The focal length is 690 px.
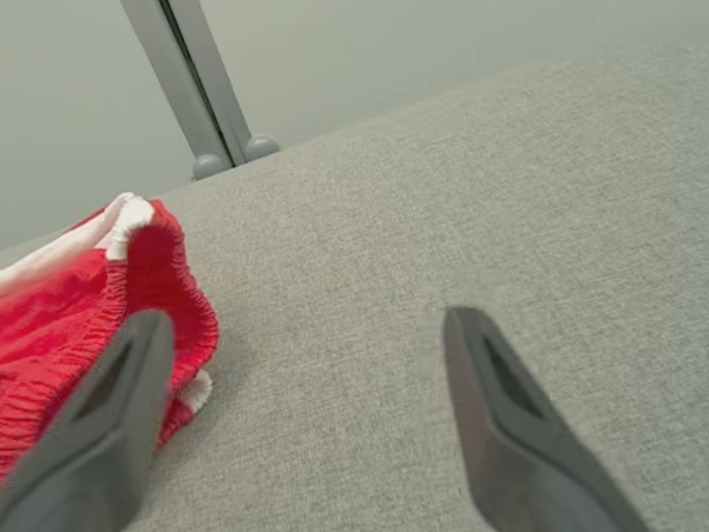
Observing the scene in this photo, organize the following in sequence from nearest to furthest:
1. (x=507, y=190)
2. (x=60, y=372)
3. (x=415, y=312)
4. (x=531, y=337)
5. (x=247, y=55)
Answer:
(x=60, y=372), (x=531, y=337), (x=415, y=312), (x=507, y=190), (x=247, y=55)

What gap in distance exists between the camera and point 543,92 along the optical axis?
0.421 meters

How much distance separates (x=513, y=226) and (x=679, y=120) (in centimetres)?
10.9

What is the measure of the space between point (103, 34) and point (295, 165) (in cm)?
42.6

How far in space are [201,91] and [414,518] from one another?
26.71 inches

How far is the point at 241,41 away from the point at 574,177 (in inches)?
20.68

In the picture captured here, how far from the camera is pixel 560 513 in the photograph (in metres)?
0.077

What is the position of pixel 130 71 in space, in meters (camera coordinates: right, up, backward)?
(-0.253, 0.219, -0.760)

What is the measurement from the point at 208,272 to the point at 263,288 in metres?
0.042

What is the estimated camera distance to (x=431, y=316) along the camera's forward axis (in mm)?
278

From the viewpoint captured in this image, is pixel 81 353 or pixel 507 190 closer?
pixel 81 353

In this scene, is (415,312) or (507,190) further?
(507,190)

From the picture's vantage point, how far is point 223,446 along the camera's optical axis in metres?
0.249

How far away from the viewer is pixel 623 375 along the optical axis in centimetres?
23.5

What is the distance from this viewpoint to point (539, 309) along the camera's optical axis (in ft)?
0.875

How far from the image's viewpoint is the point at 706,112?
0.351 m

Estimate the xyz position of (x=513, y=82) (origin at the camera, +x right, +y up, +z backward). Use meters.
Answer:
(0.100, 0.116, -0.453)

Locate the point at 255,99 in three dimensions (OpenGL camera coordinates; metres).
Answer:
(-0.115, 0.193, -0.795)

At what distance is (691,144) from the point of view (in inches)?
13.03

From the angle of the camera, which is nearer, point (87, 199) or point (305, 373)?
point (305, 373)

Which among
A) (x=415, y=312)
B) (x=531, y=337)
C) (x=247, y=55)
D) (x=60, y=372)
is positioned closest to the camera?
(x=60, y=372)

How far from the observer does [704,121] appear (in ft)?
1.131

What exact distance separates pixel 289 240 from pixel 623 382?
0.581 feet
